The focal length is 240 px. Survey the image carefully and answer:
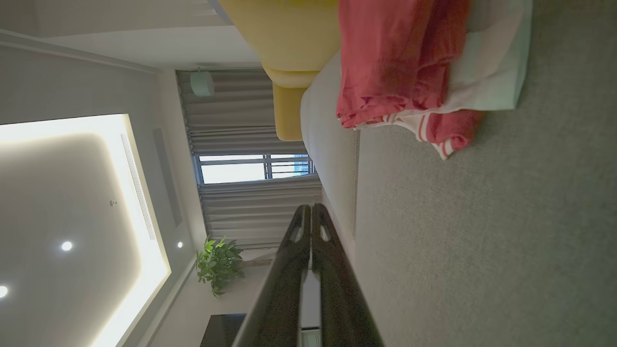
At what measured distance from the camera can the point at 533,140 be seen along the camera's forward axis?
0.108m

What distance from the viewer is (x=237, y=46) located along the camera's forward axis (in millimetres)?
2059

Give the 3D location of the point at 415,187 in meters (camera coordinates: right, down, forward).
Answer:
(0.092, -0.004, 0.206)

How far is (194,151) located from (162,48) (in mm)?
1831

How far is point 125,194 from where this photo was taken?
255.3 centimetres

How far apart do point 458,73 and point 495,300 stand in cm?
13.2

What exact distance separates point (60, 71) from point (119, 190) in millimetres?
1165

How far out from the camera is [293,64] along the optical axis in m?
1.215

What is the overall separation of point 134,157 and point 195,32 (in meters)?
1.778

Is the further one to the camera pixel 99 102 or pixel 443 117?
pixel 99 102

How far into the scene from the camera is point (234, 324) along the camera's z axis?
8.899 feet

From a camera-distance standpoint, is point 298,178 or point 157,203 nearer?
point 157,203

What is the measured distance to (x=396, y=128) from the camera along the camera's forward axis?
240 mm

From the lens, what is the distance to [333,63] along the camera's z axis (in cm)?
71.4

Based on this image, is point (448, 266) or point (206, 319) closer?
point (448, 266)

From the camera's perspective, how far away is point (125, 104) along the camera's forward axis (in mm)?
2620

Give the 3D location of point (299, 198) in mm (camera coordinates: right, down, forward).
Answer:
(-164, 101, 4028)
